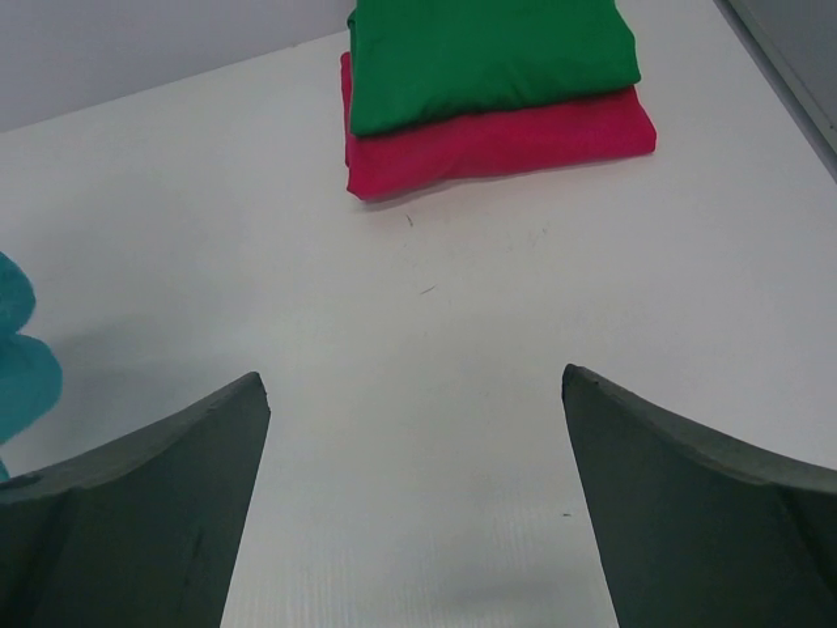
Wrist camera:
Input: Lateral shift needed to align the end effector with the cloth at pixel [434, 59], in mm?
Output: Maybe 11 mm to the right.
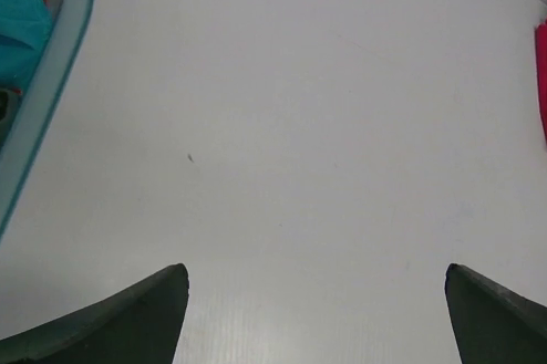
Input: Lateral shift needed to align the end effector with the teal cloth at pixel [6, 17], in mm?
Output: Maybe 148 mm to the left.
